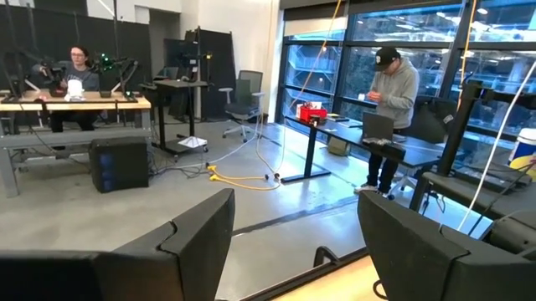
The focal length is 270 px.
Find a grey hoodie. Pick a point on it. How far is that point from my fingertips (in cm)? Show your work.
Where the fingertips would meet: at (295, 200), depth ≈ 11.0 cm
Grey hoodie: at (397, 86), depth ≈ 240.3 cm
Ahead = object depth − fingertip depth = 240.3 − 11.0 = 229.3 cm
Right of the fingertips ≈ 112.0 cm
Down from the fingertips ≈ -61.4 cm
Total distance = √(ahead² + right² + down²) = √(229.3² + 112.0² + (-61.4)²) = 262.5 cm
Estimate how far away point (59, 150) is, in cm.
288.7
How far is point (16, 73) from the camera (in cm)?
255.3
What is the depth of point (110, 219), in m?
2.22
